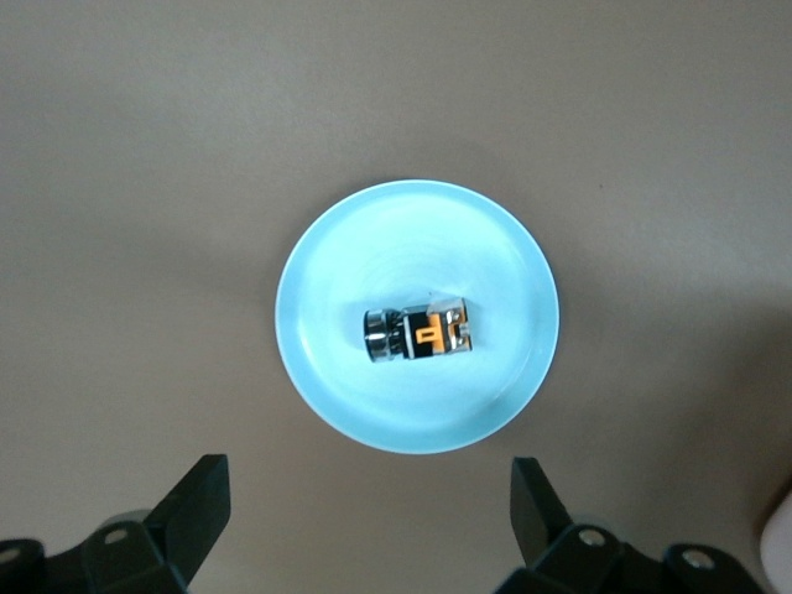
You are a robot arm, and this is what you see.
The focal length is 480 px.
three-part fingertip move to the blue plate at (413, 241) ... Right by 1.9 centimetres, up by 8.8 centimetres and forward by 16.4 centimetres.
